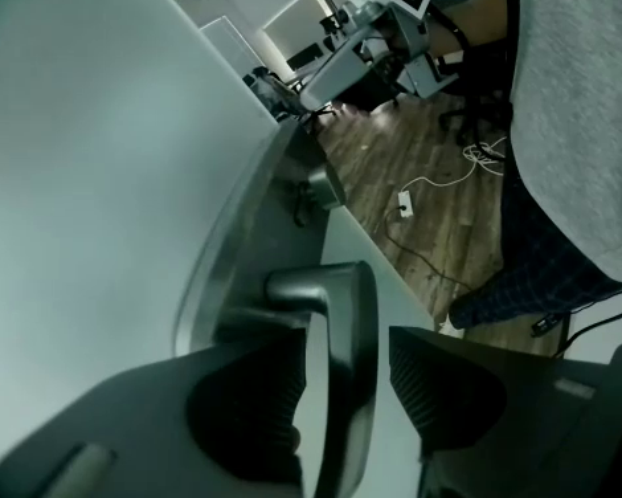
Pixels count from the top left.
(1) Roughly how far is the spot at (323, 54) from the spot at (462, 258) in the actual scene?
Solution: ~10.1 ft
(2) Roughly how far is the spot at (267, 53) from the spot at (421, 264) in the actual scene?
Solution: ~12.7 ft
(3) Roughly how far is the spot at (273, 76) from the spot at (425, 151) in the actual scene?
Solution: ~7.0 ft
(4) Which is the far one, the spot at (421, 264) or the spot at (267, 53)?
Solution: the spot at (267, 53)
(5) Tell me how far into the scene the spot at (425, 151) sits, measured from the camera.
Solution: ~4.0 ft
